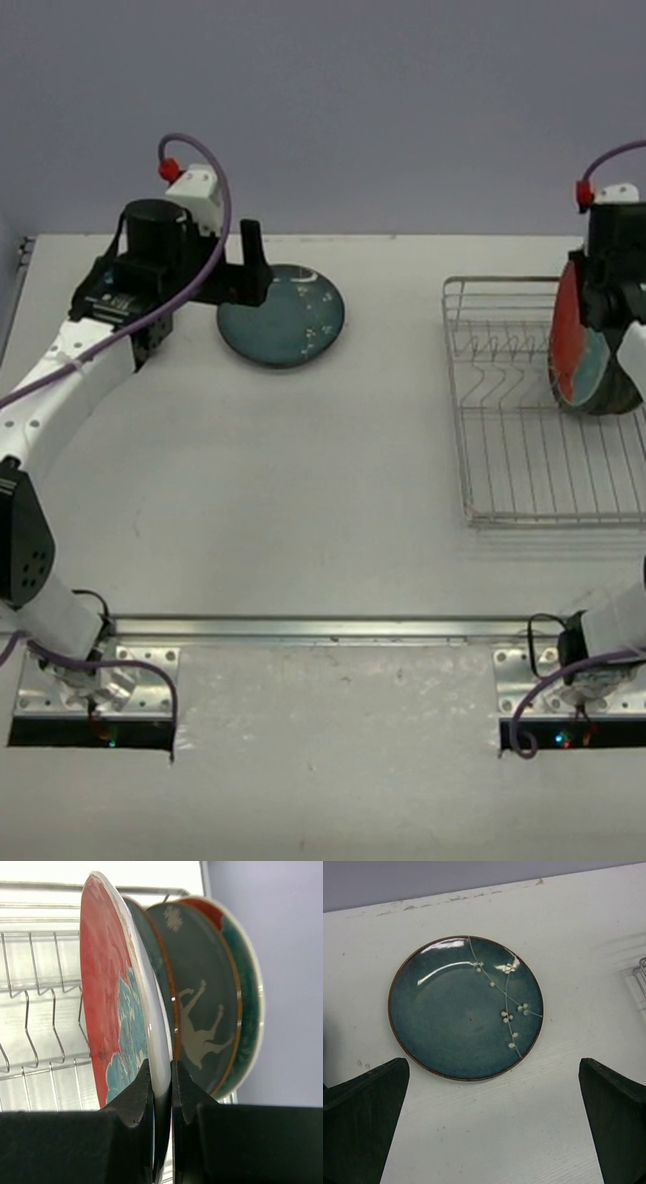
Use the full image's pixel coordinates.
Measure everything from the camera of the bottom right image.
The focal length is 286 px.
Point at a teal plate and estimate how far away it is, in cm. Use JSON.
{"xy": [466, 1007], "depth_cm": 39.6}
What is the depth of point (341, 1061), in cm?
36.2
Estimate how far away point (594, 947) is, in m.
0.481
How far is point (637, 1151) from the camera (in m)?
0.086
